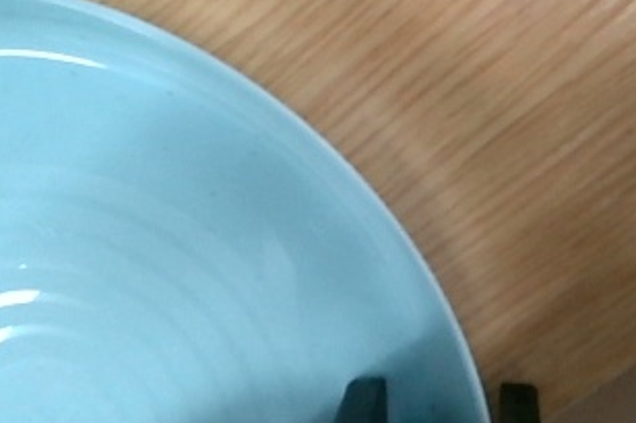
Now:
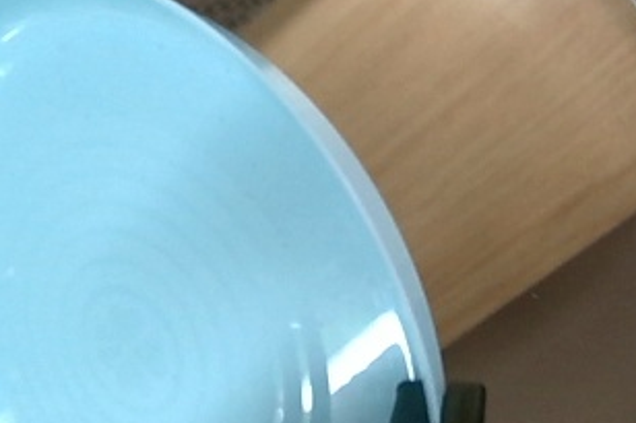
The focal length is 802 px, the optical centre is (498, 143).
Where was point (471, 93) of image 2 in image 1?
[332, 97]
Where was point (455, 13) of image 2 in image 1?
out of view
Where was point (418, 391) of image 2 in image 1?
on the gripper
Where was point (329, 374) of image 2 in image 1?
moved
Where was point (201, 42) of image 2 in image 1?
moved
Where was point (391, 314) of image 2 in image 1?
moved
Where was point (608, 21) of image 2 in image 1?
out of view
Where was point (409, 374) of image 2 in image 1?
on the gripper
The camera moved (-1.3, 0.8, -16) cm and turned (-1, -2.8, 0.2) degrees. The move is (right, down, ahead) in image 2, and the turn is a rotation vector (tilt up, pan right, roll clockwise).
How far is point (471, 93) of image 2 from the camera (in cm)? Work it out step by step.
Same point in image 1: (332, 97)
Lens distortion: small
With the camera's turn undone = (332, 97) rotated by (1, 2.8, -0.2) degrees = (372, 84)
Shift in x = 372 - 471 = -99 px
Pixels from centre = 372 - 498 = -126 px
Depth = (focal length * move right - pixels from centre * move ahead) / shift = (802 * (-1.3) - (-126) * (-16)) / (-99) = (-1042.6 - 2016) / (-99) = -3058.6 / (-99) = 30.9 cm
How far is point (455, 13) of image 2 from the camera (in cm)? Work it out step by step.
Same point in image 1: out of view, so can't triangulate
Depth by eye: about 30.1 cm
